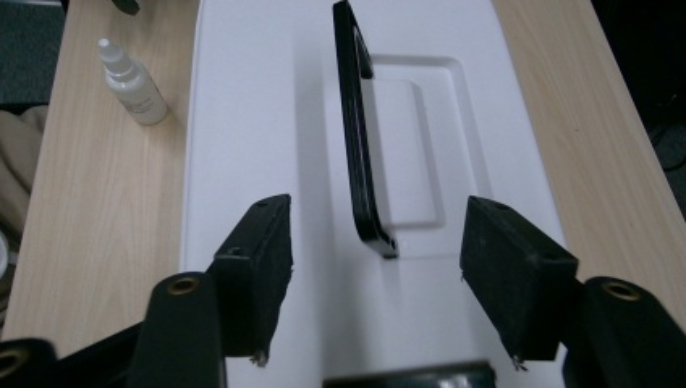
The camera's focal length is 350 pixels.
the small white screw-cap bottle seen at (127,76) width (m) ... 0.029
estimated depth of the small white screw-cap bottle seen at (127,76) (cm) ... 26.0
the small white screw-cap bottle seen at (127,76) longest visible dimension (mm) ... 80
